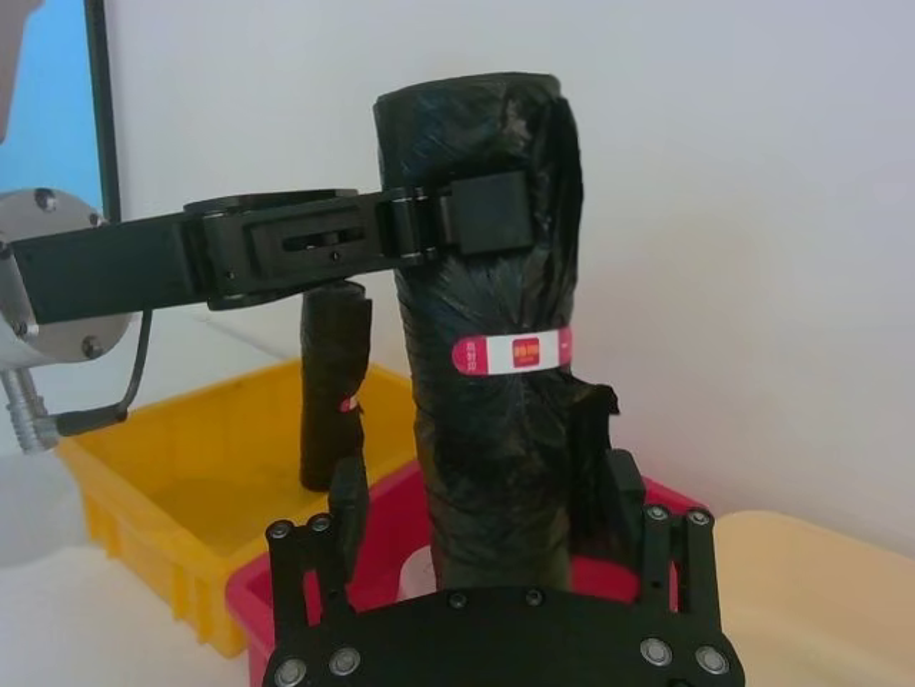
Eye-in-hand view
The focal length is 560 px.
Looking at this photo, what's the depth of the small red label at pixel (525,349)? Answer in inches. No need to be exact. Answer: approx. 6 in
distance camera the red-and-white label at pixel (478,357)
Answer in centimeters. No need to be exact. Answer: approx. 15 cm
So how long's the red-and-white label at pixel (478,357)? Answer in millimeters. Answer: approx. 33 mm
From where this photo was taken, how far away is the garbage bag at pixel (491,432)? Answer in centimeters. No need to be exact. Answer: approx. 15 cm
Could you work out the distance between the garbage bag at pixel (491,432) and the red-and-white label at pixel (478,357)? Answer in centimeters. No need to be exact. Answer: approx. 2 cm
